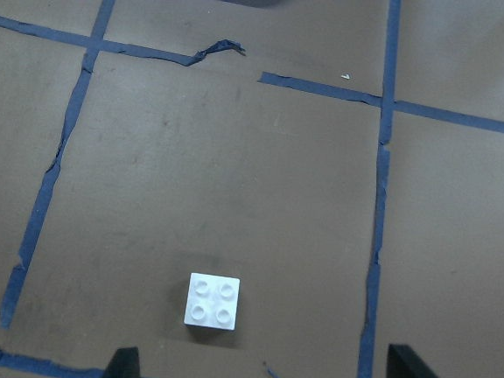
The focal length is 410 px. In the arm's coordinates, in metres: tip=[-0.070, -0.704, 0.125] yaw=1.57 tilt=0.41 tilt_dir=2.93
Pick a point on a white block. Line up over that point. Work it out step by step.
White block: pixel (213, 293)
Where the gripper would land: (235, 347)
Gap right in the picture: about -0.015 m
Gap up in the picture: about 0.034 m
Picture right, in the arm's axes = (cos(yaw), sin(yaw)) = (cos(1.57), sin(1.57)) = (0.001, 1.000)
Picture up, in the arm's axes = (-sin(yaw), cos(yaw)) = (-1.000, 0.001)
Move = gap right * picture right + gap up * picture up = -0.015 * (0.001, 1.000) + 0.034 * (-1.000, 0.001) = (-0.034, -0.015) m
New position = tip + move = (-0.070, -0.704) + (-0.034, -0.015) = (-0.104, -0.719) m
Distance to move = sqrt((-0.034)^2 + (-0.015)^2) = 0.037 m
Lined up before the move (within 0.02 m)? 0.037 >= 0.02, so no
